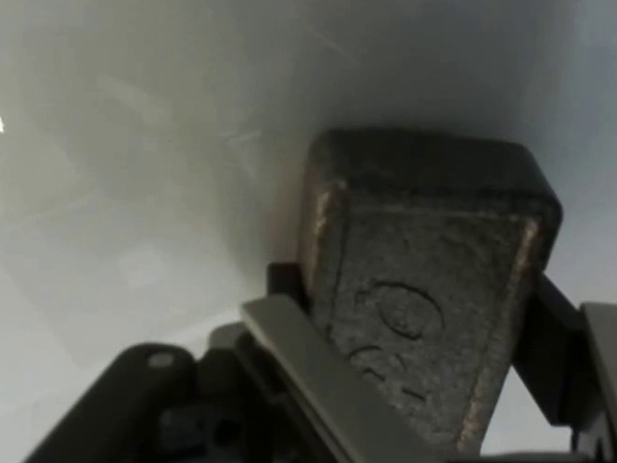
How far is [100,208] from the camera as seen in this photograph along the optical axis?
0.16 m

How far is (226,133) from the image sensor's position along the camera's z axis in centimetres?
16.0

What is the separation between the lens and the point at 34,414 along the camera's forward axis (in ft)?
0.65

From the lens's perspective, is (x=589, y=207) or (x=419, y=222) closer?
(x=419, y=222)

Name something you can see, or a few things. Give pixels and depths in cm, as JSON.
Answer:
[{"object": "duster", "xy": [425, 239], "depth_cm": 13.8}, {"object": "glossy white board", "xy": [72, 259], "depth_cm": 16.9}]

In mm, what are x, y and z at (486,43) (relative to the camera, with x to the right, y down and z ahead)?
(42, -45, 163)

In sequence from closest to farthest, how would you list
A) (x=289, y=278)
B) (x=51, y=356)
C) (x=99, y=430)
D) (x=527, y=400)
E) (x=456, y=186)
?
(x=99, y=430)
(x=456, y=186)
(x=289, y=278)
(x=51, y=356)
(x=527, y=400)

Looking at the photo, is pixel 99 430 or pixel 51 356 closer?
pixel 99 430

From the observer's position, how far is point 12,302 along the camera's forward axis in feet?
0.57

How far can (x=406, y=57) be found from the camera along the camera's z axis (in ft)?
0.53

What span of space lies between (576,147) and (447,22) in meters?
0.06

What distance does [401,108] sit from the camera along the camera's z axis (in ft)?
0.55

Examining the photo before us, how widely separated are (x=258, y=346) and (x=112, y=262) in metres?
0.07

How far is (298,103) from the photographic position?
0.16 metres

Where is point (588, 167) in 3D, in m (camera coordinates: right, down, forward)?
(0.078, -0.018, 0.192)

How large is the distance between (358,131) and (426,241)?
3.2cm

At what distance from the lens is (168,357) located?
0.11m

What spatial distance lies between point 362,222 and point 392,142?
0.02 metres
